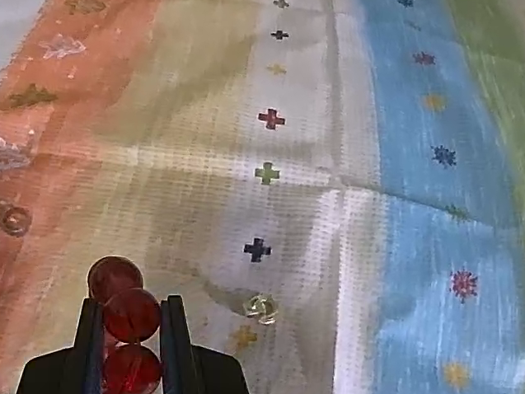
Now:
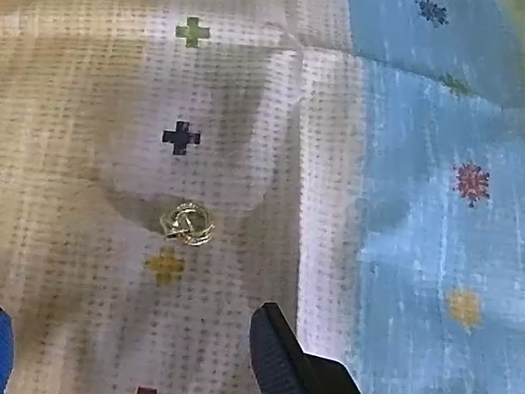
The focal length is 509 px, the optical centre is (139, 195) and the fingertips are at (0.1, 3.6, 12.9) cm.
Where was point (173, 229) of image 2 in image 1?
[251, 311]
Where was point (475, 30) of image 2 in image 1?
[477, 168]
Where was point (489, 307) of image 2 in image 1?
[476, 375]
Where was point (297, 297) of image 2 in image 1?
[334, 362]
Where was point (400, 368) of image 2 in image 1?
out of view
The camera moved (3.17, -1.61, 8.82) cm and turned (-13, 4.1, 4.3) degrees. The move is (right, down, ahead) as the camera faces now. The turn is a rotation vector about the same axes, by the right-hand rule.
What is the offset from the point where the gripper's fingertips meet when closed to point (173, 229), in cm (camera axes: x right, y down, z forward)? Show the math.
Match in image 1: (251, 311)
Lens distortion: too large to triangulate
Estimated depth ~ 20.4 cm
Right of the camera = (x - centre x) * depth / focal length = (173 - 139) * 20.4 / 509 = 1.4 cm
Down from the camera = (y - centre y) * depth / focal length = (229 - 195) * 20.4 / 509 = 1.4 cm
From the fingertips = (right, down, depth) - fingertips = (1.4, 1.4, 20.4) - (0.1, 3.6, 12.9) = (1.3, -2.2, 7.5) cm
Between the fingers? no
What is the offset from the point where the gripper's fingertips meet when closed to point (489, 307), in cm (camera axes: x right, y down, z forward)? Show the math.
Match in image 1: (476, 375)
Lens distortion: too large to triangulate
Estimated depth ~ 18.3 cm
Right of the camera ~ 15.6 cm
Down from the camera ~ 5.0 cm
From the fingertips = (right, down, depth) - fingertips = (15.6, 5.0, 18.3) - (0.1, 3.6, 12.9) = (15.5, 1.4, 5.4) cm
Between the fingers? no
